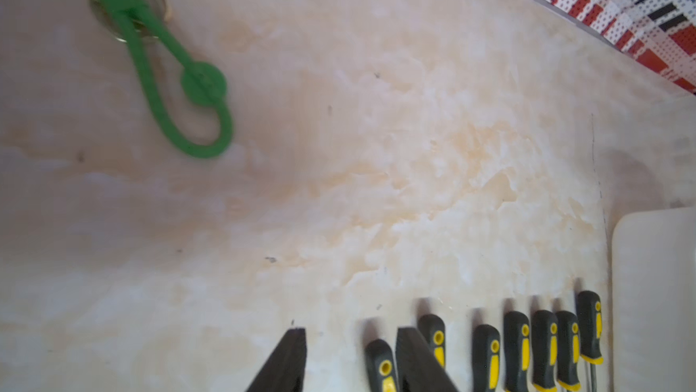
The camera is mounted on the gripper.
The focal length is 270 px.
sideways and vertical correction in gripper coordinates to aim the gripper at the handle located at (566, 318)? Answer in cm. Right by 19.3 centimetres, down by 11.5 centimetres.
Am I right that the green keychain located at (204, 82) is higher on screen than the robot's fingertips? Yes.
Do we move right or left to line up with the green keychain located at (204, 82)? Left.
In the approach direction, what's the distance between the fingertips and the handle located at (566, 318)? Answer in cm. 10.2 centimetres.
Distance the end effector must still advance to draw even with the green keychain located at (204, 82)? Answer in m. 0.087 metres.
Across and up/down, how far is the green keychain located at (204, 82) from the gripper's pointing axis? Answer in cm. Left by 7.7 centimetres, up by 7.2 centimetres.
